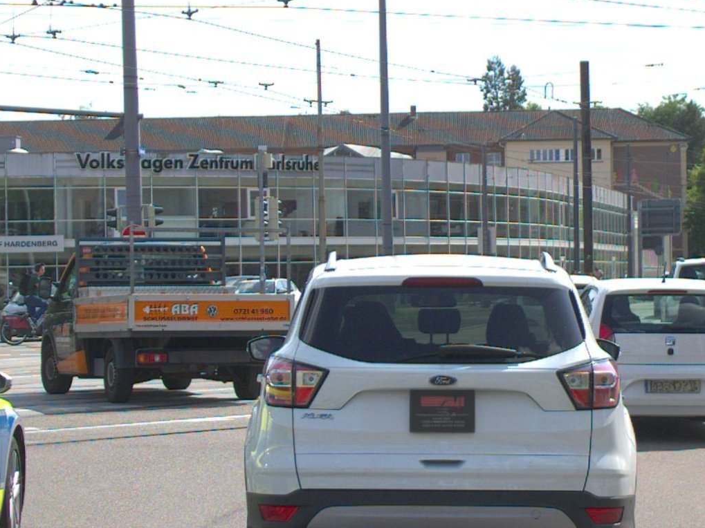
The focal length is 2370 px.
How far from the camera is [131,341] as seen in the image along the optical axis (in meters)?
29.0

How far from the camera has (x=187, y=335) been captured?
88.1 feet

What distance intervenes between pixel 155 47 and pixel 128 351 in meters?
28.1

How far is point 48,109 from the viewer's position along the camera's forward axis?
188 feet

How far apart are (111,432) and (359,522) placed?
41.4 feet

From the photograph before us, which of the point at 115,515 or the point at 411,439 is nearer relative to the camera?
the point at 411,439

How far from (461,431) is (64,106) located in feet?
157

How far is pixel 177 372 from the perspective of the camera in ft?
93.6

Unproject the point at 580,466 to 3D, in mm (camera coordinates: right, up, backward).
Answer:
(976, -862, -10121)

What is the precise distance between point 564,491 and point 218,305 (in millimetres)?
17028

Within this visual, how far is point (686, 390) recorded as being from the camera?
2115cm

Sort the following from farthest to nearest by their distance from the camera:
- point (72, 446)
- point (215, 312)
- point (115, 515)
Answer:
point (215, 312), point (72, 446), point (115, 515)

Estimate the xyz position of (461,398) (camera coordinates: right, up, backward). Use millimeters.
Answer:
(466, -570, -10138)

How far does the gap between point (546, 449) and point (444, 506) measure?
0.50 meters

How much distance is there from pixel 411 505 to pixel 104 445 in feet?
36.6

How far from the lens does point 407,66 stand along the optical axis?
257ft

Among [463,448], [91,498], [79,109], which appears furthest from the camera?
[79,109]

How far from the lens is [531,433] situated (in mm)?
10134

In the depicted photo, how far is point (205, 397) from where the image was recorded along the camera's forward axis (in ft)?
94.3

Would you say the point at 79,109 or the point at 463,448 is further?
the point at 79,109

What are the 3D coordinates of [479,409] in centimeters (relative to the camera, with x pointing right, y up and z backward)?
(54, -62, -1015)

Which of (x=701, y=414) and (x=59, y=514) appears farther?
(x=701, y=414)

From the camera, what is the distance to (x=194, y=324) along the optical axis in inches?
1056
